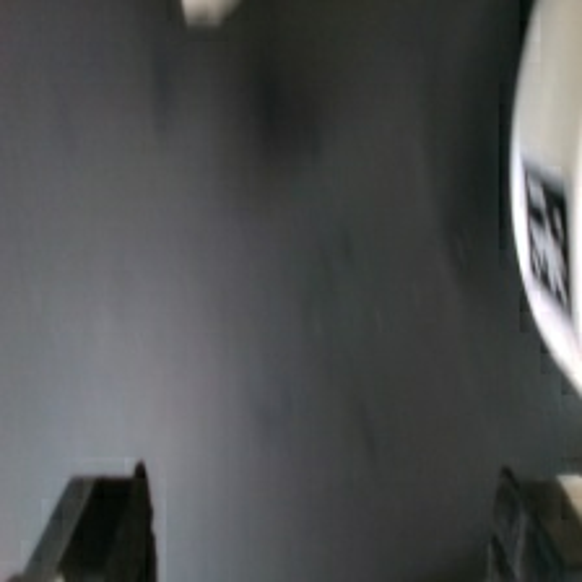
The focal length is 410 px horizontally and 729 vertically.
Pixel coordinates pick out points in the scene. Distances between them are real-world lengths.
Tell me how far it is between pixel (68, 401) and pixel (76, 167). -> 4.6 cm.
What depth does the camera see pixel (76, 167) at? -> 12.7 cm.
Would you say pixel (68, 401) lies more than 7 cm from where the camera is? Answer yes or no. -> Yes.
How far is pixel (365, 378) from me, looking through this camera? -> 13.9 cm.
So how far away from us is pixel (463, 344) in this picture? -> 13.7 cm.
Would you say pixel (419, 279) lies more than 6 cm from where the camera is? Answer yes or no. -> Yes.
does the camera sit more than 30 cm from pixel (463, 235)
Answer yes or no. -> No.
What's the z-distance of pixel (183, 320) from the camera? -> 13.6 cm.
